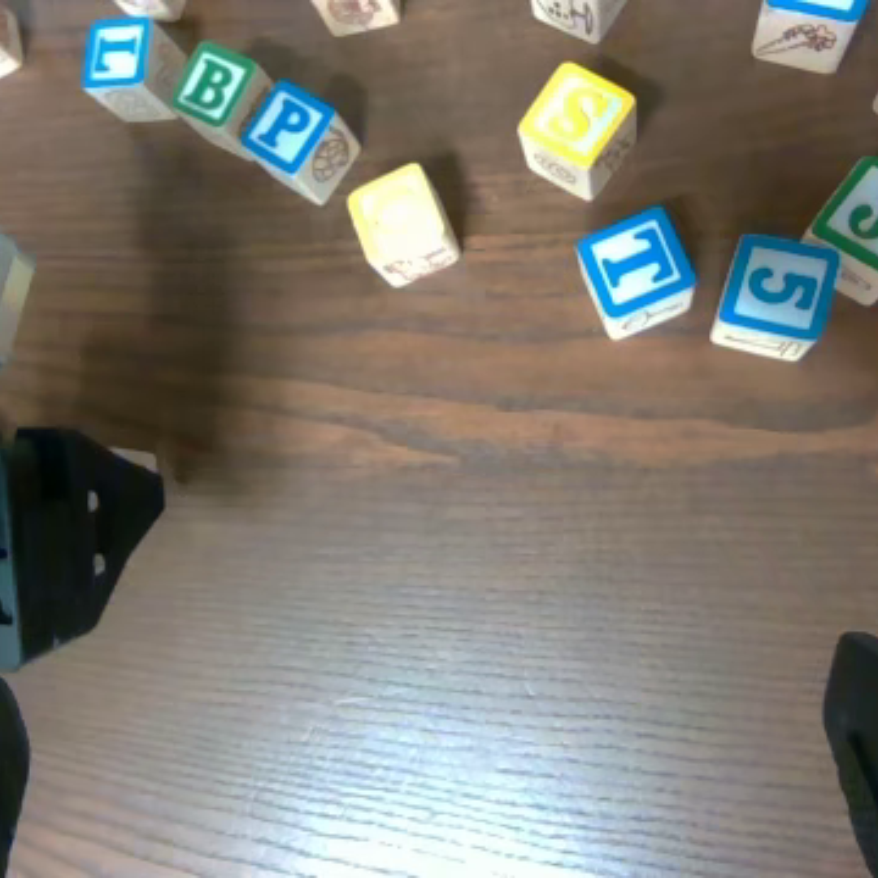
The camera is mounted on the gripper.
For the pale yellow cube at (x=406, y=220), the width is 1.3 inches.
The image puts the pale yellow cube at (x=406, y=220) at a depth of 11.1 inches.
